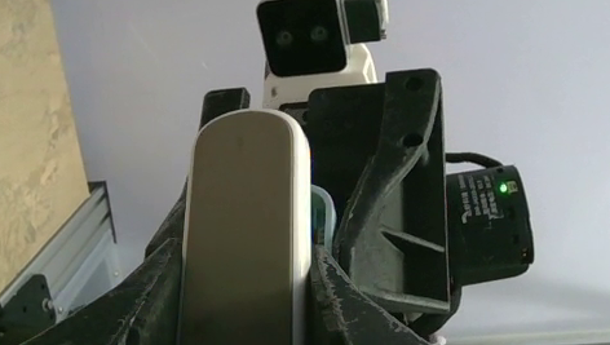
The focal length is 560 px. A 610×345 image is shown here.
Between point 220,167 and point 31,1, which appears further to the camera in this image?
point 31,1

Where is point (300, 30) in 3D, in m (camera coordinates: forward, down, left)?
(0.271, -0.070, 0.003)

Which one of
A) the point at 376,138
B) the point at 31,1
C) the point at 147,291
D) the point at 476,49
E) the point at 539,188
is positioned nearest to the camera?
the point at 147,291

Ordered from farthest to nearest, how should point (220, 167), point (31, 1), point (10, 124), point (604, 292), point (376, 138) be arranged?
point (604, 292), point (31, 1), point (10, 124), point (376, 138), point (220, 167)

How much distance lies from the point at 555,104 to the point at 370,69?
0.554 m

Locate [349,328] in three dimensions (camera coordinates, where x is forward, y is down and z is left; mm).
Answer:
(88, 24, -7)

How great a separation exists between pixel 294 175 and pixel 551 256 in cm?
82.1

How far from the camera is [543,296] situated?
2.888 ft

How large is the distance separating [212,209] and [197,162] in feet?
0.043

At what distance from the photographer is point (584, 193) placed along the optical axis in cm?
80.7

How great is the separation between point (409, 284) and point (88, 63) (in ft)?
2.023

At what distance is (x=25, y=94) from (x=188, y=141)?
0.222m

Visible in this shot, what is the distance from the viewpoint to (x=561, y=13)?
2.299 feet

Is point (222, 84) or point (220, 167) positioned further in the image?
point (222, 84)

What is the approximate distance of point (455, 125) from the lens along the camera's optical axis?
2.497 feet

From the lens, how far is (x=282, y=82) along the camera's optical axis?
0.283 meters

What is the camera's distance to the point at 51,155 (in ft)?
2.139

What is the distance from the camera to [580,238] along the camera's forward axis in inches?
33.01

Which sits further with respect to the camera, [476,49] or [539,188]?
[539,188]

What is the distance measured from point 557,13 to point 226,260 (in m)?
0.702

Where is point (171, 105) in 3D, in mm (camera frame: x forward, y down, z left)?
(732, -90, 180)

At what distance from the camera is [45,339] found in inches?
3.19

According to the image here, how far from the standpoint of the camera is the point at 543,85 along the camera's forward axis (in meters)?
0.740
